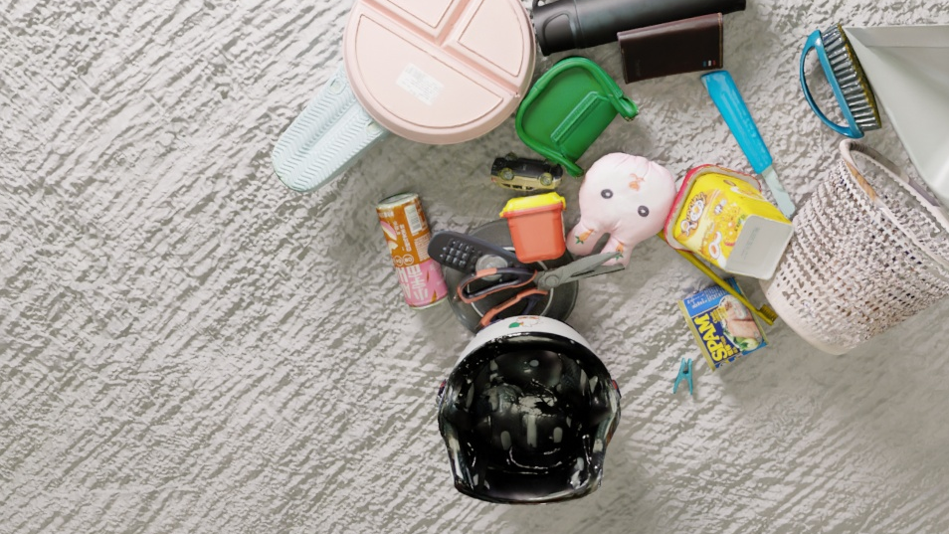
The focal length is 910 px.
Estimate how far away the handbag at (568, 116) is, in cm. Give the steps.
Opposite edges: (606, 72), (532, 150)
Actual size ≈ 13.1 cm
Size in pixels = √((606 - 532)² + (150 - 72)²) = 108 px
Depth = focal length · actual size / size in pixels = 910 · 13.1 / 108 = 110.4 cm
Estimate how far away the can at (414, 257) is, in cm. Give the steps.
Opposite edges: (395, 195), (430, 306)
Actual size ≈ 15.1 cm
Size in pixels = √((430 - 395)² + (306 - 195)²) = 116 px
Depth = focal length · actual size / size in pixels = 910 · 15.1 / 116 = 118.5 cm
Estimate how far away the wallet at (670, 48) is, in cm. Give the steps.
Opposite edges: (621, 56), (723, 39)
Actual size ≈ 12.2 cm
Size in pixels = √((723 - 621)² + (56 - 39)²) = 103 px
Depth = focal length · actual size / size in pixels = 910 · 12.2 / 103 = 107.8 cm
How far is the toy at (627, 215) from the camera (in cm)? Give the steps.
Opposite edges: (638, 156), (608, 265)
Actual size ≈ 14.3 cm
Size in pixels = √((638 - 608)² + (265 - 156)²) = 113 px
Depth = focal length · actual size / size in pixels = 910 · 14.3 / 113 = 115.2 cm
